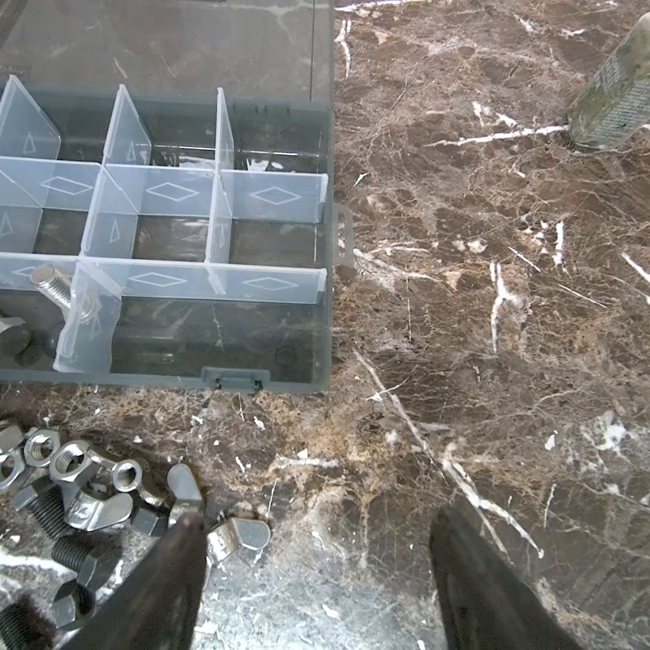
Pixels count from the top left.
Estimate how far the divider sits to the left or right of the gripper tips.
0.139 meters left
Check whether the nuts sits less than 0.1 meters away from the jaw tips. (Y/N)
N
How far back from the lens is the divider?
approximately 0.224 meters
